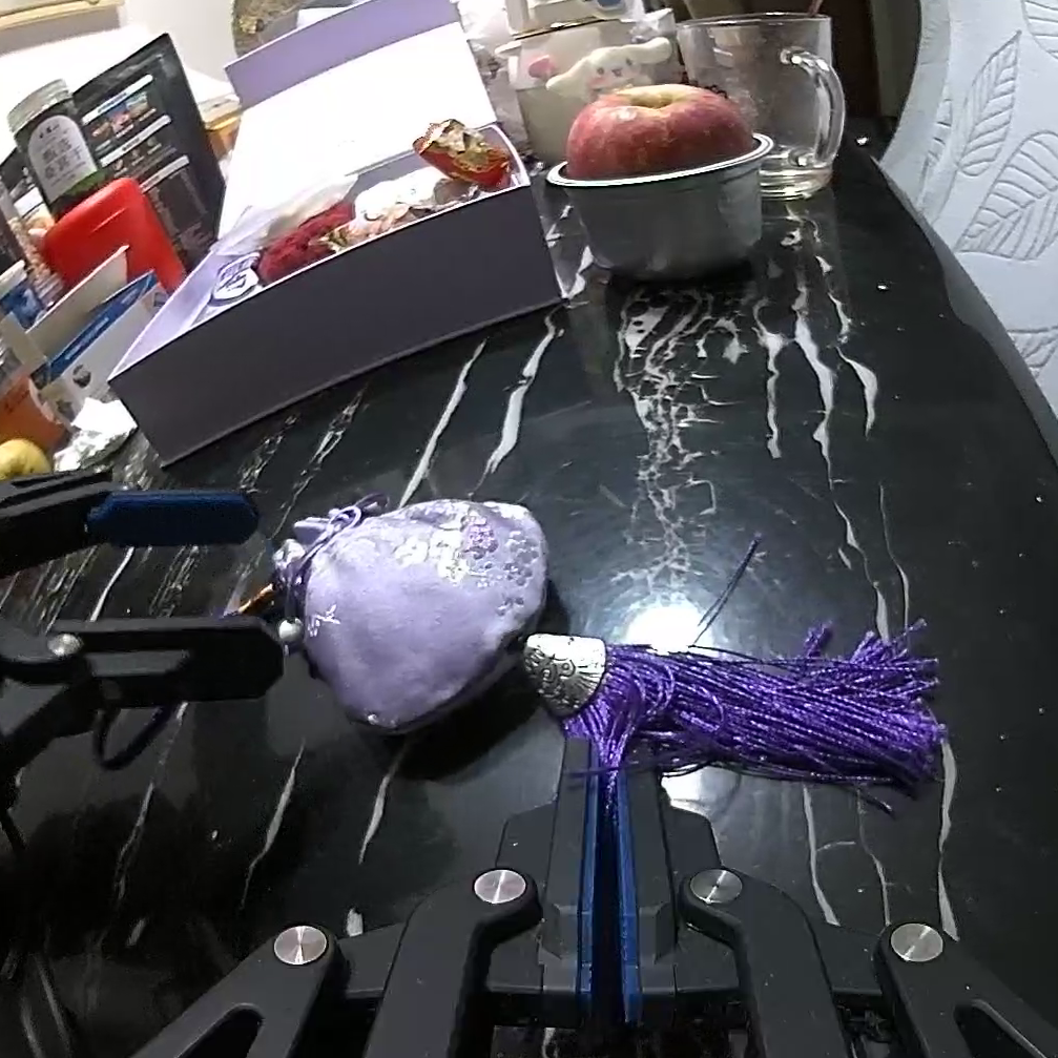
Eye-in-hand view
Input: For an arm entering from the right edge of the camera's view, which of the purple tassel or the silver cap at column 567, row 672 is first in line?
(a) the silver cap
(b) the purple tassel
Output: b
Input: Suppose I mirror this picture across its horizontal axis. Would the purple tassel then appear on the right or left?
(a) left
(b) right
Output: b
